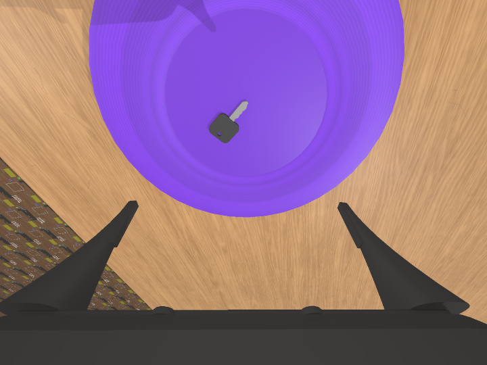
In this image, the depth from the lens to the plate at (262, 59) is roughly 17.0 centimetres.
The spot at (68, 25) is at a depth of 16.1 centimetres.
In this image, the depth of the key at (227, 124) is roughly 20.0 centimetres.
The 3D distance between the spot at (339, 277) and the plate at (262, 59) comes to 37.2 centimetres.
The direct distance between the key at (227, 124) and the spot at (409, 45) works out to 16.0 centimetres.
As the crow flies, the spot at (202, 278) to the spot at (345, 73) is 36.9 centimetres.
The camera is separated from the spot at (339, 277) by 37.5 centimetres.
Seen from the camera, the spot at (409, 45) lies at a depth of 16.8 centimetres.
